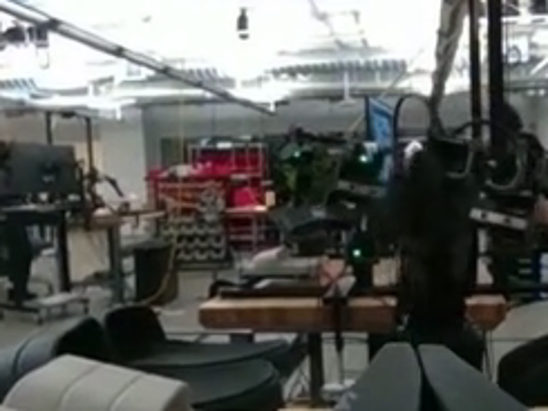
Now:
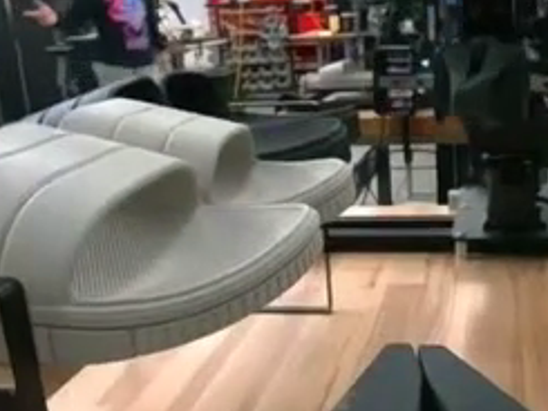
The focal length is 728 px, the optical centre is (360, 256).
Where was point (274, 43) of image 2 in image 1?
[210, 216]
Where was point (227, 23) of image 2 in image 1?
[165, 196]
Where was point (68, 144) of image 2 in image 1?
out of view
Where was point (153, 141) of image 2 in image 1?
out of view
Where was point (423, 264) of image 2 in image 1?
out of view
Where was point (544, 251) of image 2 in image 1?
out of view
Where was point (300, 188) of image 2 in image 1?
out of view
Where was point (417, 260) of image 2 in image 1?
out of view
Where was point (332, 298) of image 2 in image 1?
out of view
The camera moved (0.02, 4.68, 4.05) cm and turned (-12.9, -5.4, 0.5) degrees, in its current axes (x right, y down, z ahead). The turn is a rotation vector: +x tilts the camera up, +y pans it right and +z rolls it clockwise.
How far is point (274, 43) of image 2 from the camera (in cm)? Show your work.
Same point in image 1: (210, 216)
Lens distortion: small
With the camera's turn undone = (210, 216) rotated by (12.9, 5.4, -0.5) degrees = (275, 50)
Shift in y = 50 - 43 = 7 px, too small to triangulate
Depth ≈ 498.4 cm
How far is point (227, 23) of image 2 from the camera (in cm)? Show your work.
Same point in image 1: (165, 196)
Lens distortion: small
With the camera's turn undone = (165, 196) rotated by (12.9, 5.4, -0.5) degrees = (229, 29)
Shift in y = 29 - 23 = 6 px, too small to triangulate
Depth ≈ 496.9 cm
